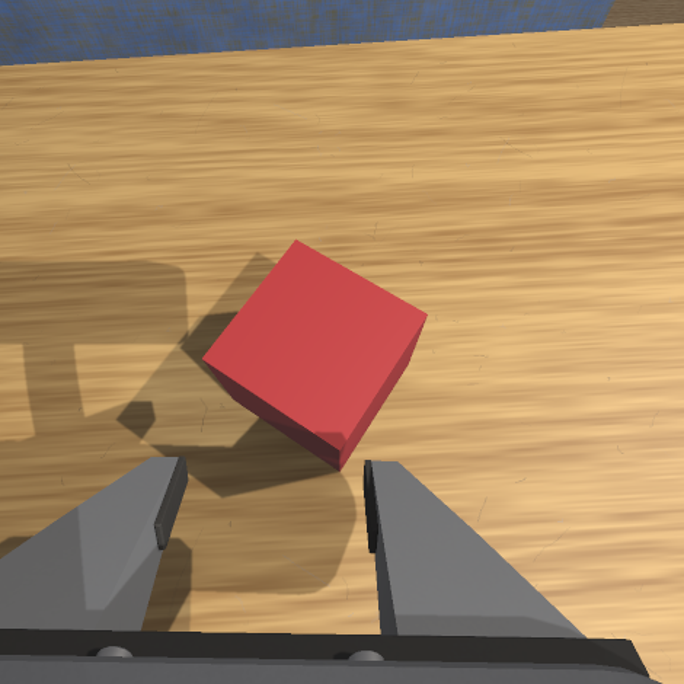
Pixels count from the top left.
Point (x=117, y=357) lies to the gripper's left.
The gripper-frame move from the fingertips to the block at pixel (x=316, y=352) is 0 in right, 0 in up and 2 in forward.
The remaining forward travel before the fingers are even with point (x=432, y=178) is 6 in.
